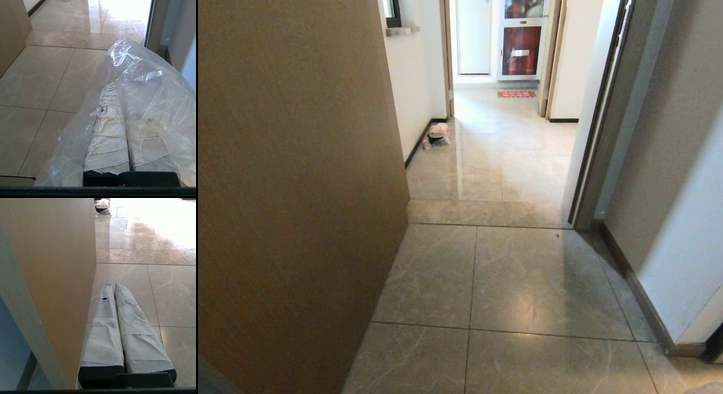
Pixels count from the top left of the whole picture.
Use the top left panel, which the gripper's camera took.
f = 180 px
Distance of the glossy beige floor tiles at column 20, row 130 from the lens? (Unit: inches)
35.1 in
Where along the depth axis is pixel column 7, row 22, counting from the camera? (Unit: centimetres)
118.7 cm
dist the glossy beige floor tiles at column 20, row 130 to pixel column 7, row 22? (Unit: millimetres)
761 mm
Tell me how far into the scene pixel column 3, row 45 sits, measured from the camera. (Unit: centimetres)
116.2 cm
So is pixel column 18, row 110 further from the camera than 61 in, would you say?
no
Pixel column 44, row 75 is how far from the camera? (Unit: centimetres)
116.9 cm
